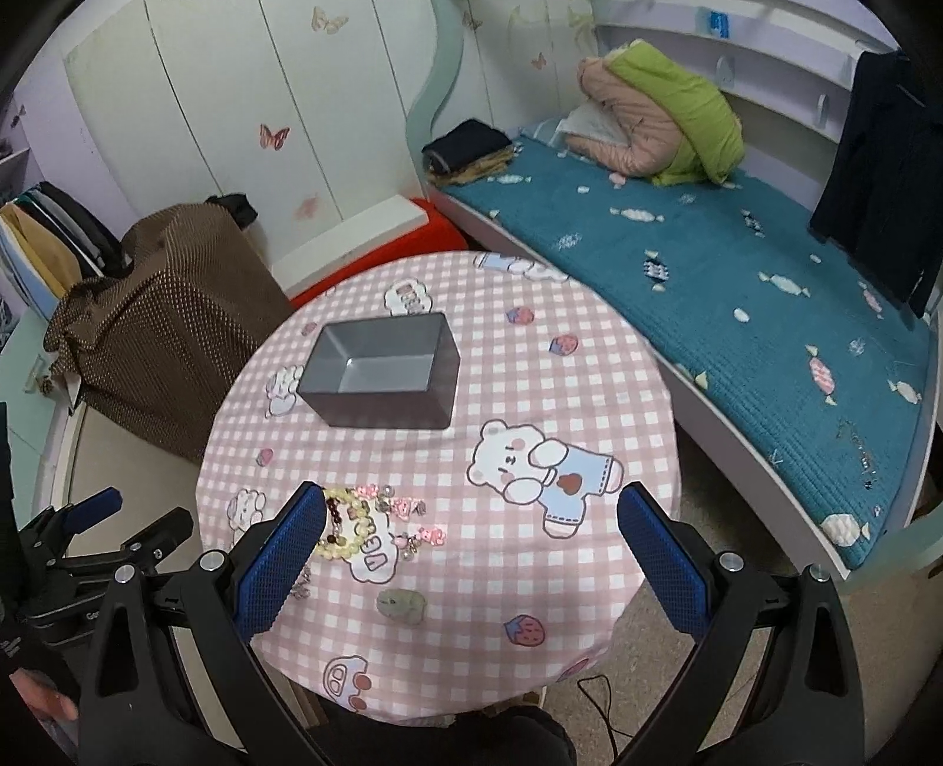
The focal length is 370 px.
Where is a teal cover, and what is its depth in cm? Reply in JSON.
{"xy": [735, 278], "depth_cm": 73.3}
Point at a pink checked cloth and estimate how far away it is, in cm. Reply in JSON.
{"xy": [589, 389], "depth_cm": 34.2}
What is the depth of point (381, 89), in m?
1.045
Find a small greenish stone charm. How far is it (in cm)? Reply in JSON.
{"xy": [399, 603], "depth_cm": 26.0}
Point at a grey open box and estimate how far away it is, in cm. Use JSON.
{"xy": [383, 368], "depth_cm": 41.2}
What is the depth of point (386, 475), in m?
0.335
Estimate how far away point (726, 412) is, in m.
0.571
